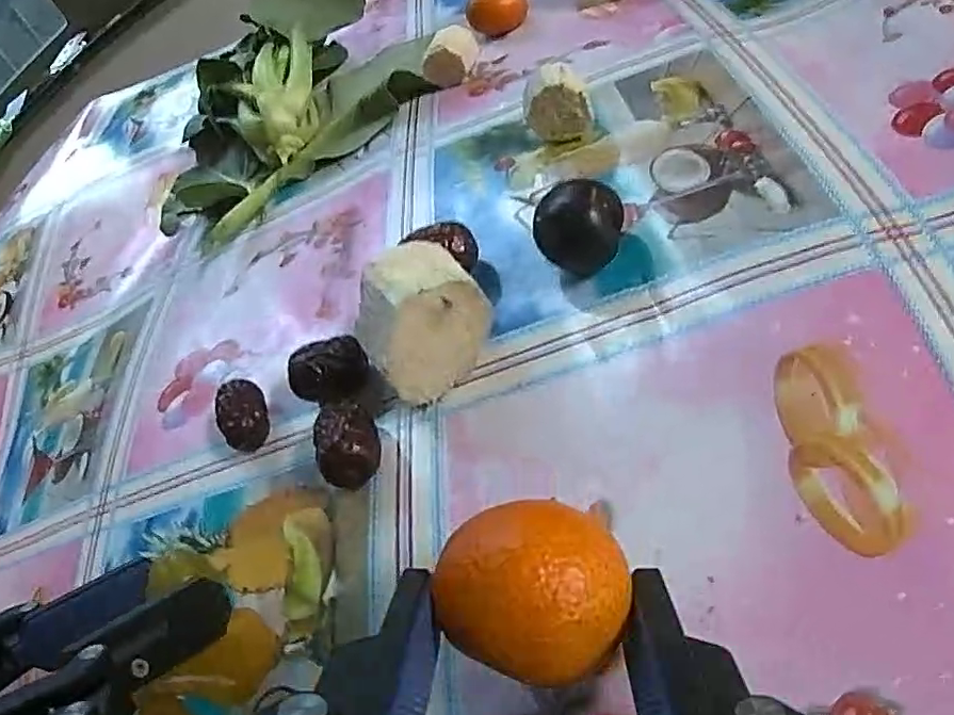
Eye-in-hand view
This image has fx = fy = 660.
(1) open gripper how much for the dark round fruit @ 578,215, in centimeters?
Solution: 2.4 centimeters
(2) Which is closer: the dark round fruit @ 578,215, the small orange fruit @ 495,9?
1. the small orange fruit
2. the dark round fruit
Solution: 2
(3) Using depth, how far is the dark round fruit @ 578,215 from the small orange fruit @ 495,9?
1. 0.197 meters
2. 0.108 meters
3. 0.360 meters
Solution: 1
